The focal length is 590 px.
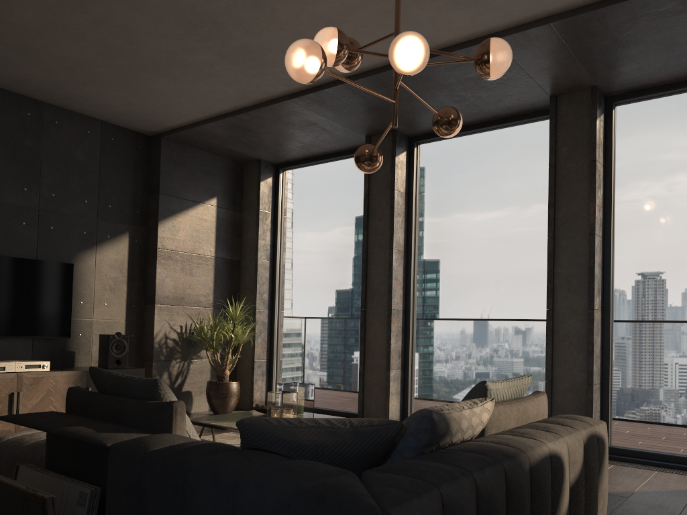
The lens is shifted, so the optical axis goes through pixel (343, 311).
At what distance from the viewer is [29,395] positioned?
4.97 metres

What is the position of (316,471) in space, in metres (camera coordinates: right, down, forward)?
(-0.07, 0.43, 1.59)

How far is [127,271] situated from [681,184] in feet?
17.2

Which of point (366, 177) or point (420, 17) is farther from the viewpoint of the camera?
point (366, 177)

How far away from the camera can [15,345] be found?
17.6 feet

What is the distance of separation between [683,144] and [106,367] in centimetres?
533

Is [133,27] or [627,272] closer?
[133,27]

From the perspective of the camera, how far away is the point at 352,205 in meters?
6.60

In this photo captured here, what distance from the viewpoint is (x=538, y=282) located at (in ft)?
17.4

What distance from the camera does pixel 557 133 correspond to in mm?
4977

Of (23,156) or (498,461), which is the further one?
(23,156)

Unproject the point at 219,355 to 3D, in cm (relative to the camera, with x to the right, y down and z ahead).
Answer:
(-138, 49, 657)

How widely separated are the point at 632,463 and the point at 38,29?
547 centimetres

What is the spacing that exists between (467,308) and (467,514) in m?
4.24

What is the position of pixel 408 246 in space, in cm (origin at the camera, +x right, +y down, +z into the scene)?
(67, -67, 609)

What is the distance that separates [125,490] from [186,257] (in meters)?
5.02

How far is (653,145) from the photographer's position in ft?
15.7

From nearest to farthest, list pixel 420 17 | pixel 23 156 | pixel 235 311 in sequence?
pixel 420 17 → pixel 23 156 → pixel 235 311

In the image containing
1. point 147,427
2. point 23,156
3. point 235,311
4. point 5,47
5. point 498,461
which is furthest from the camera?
point 235,311

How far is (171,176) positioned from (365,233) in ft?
7.38

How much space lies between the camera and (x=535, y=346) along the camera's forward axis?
529 centimetres

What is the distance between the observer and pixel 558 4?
3.71 meters

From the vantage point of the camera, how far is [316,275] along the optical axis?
6.88 m
